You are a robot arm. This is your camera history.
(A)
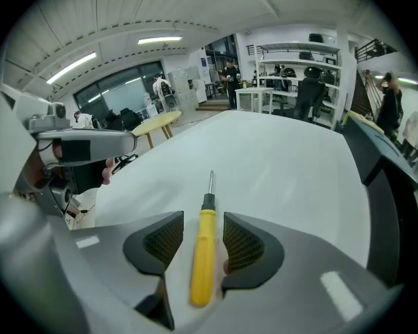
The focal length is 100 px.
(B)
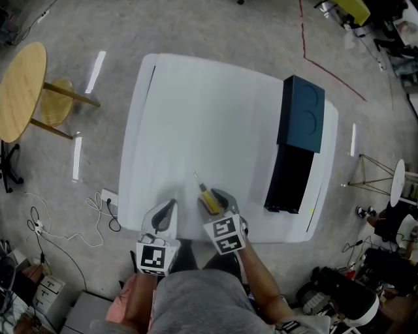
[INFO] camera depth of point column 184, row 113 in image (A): 154.6 inches
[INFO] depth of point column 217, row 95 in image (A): 194.9 inches
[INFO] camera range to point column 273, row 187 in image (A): 5.5 inches
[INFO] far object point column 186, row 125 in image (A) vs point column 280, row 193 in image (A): point column 186, row 125 in image (A)
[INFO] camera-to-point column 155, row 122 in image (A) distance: 38.3 inches
